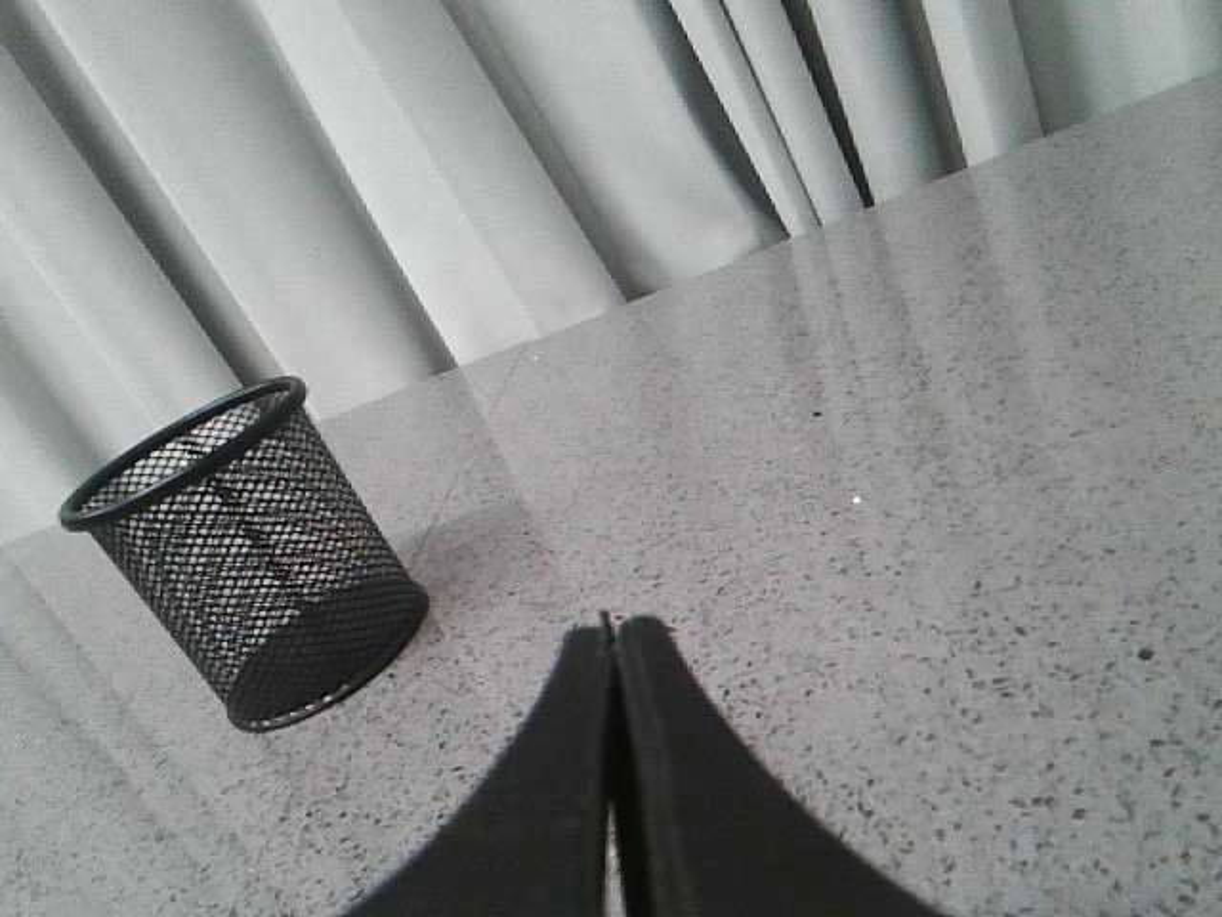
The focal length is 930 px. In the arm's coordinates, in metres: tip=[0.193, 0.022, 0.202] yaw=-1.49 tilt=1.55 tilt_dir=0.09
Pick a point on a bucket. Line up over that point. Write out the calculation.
Bucket: pixel (251, 554)
Where the gripper would land: below the picture
Offset right in the picture ≈ -0.136 m
Offset up in the picture ≈ 0.170 m
Picture right, in the arm's axes = (cos(yaw), sin(yaw)) = (cos(-1.49), sin(-1.49)) = (0.081, -0.997)
Picture up, in the arm's axes = (-sin(yaw), cos(yaw)) = (0.997, 0.081)
Move = offset right × picture right + offset up × picture up = -0.136 × (0.081, -0.997) + 0.170 × (0.997, 0.081) = (0.158, 0.149) m
New position = tip + move = (0.193, 0.022) + (0.158, 0.149) = (0.351, 0.171) m
Length of the move = √(0.158² + 0.149²) = 0.217 m
Already lined up (within 0.02 m)? 0.217 ≥ 0.02, so no
